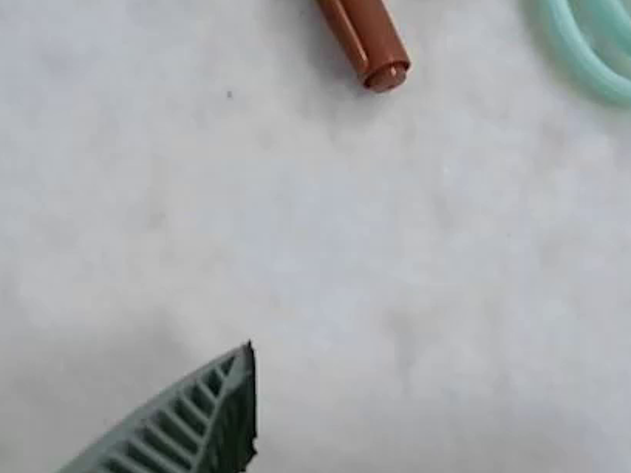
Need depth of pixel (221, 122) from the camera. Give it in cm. Roughly 16.5 cm.
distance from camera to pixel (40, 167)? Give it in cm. Roughly 16.4 cm.
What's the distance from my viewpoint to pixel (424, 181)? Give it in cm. Roughly 16.3 cm.
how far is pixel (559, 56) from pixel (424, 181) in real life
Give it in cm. Roughly 5.1 cm.
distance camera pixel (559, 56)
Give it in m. Roughly 0.179 m.
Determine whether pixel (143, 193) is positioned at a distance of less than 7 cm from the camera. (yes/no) No.
